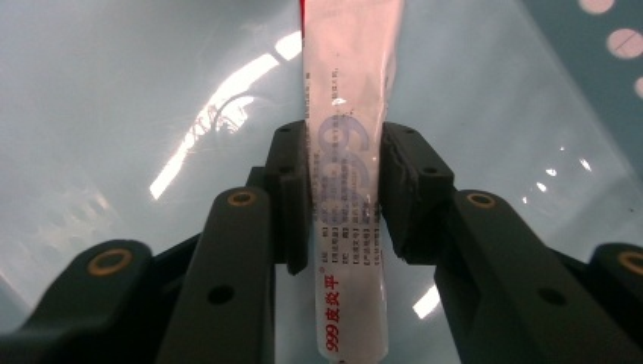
<question>closer to camera: the spot at 0,238 or the spot at 91,250?</question>
<answer>the spot at 91,250</answer>
<question>What's the distance to the spot at 411,62 from the camera position? Measure in meters.</question>
<answer>0.107 m</answer>
<question>Nearer to camera: the spot at 168,94, or the spot at 275,168?</question>
<answer>the spot at 275,168</answer>
<question>Along the viewing direction, how far away is the white tube seen at 345,188? Measure in meters.</question>
<answer>0.092 m</answer>
<question>What depth does the camera see the spot at 30,38 at? Measure in meters.</question>
<answer>0.102 m</answer>
<question>At what distance from the camera does the spot at 215,140 appear? Measure in meters.</question>
<answer>0.107 m</answer>
